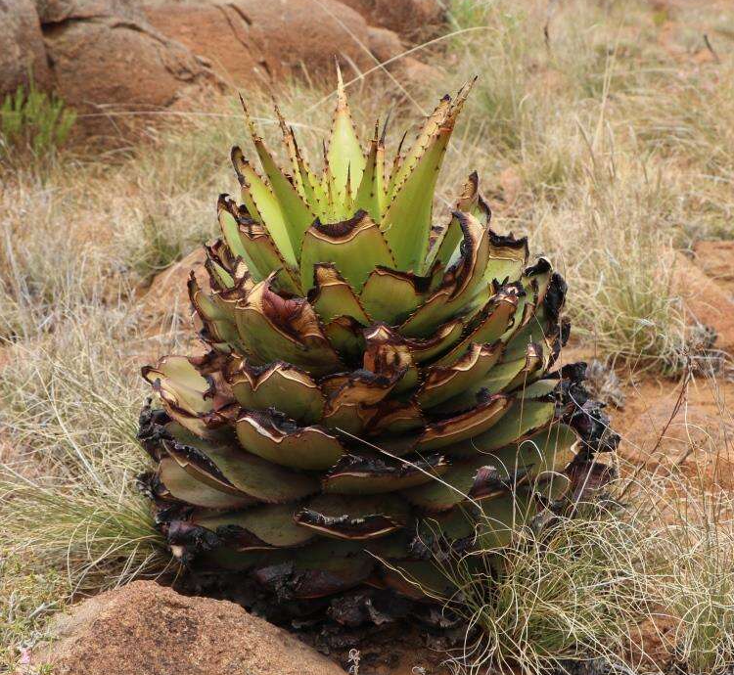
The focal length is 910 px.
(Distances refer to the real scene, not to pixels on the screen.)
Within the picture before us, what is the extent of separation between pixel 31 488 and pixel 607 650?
153 centimetres

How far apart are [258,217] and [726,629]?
1.37 m

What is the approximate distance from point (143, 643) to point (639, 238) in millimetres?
2865

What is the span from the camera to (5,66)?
604 centimetres

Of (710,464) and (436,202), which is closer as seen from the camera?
(710,464)

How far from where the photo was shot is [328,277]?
183 cm

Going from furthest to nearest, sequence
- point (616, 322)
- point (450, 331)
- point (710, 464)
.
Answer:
point (616, 322) → point (710, 464) → point (450, 331)

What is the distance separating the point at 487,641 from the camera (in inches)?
80.4

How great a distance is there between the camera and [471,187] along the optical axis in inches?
83.0

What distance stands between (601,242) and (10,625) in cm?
280

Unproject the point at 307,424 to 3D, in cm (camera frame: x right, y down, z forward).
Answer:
(-12, 18, 192)

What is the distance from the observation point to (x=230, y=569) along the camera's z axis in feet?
6.59

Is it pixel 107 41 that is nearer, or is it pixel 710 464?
pixel 710 464

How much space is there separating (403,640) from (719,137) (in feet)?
13.8

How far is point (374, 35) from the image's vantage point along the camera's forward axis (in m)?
8.12

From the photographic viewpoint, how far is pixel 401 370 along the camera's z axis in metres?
1.81

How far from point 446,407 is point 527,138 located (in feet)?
13.1

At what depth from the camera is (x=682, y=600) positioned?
1989mm

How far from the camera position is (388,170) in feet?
12.6

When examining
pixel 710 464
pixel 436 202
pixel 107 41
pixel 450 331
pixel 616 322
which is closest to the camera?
pixel 450 331

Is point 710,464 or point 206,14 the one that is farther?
point 206,14

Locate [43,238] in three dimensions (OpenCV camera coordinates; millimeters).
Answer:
(-1497, -460, 4194)

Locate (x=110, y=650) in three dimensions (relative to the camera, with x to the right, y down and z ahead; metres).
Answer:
(-0.46, 0.56, 1.65)
